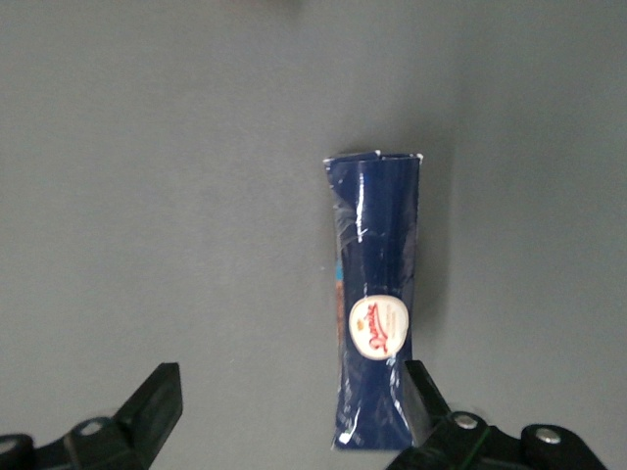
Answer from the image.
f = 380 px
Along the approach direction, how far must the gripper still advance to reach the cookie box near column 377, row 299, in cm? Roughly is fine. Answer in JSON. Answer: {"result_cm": 5}
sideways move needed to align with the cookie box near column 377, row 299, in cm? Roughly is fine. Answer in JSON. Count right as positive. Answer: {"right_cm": 5}
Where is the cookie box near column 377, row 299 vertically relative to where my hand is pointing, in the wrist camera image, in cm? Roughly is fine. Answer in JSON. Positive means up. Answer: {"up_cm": 1}
